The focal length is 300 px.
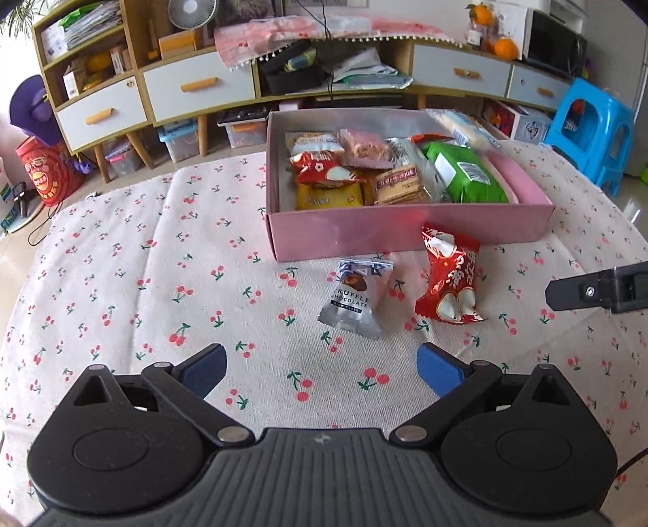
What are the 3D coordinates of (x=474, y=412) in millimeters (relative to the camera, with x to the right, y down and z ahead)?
(43, 38, 71)

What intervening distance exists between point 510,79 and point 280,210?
1.289m

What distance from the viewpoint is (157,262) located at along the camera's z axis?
0.745 ft

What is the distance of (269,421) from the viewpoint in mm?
149

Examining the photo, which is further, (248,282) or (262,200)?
(262,200)

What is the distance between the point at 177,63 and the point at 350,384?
3.337ft

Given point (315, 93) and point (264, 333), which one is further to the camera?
point (315, 93)

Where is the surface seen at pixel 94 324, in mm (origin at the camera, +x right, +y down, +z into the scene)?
(-181, 39, 189)

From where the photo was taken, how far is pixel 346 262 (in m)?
0.214

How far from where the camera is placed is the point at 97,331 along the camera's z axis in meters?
0.185

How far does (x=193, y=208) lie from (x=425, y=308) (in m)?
0.226

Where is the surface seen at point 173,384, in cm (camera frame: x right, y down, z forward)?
(-4.4, 3.2, 7.8)

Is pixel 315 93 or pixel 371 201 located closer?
pixel 371 201

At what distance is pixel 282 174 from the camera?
28.2 centimetres

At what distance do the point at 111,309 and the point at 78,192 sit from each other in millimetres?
1211

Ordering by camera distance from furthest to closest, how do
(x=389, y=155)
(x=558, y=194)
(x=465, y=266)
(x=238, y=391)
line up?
(x=558, y=194) → (x=389, y=155) → (x=465, y=266) → (x=238, y=391)

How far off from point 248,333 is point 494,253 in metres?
0.207

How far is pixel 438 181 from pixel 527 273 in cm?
11.2

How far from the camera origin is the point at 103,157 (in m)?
0.885

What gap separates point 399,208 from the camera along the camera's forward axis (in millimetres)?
192

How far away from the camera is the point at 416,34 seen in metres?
0.749

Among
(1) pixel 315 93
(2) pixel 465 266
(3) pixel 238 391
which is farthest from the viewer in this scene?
(1) pixel 315 93

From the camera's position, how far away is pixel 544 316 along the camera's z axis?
18.6cm
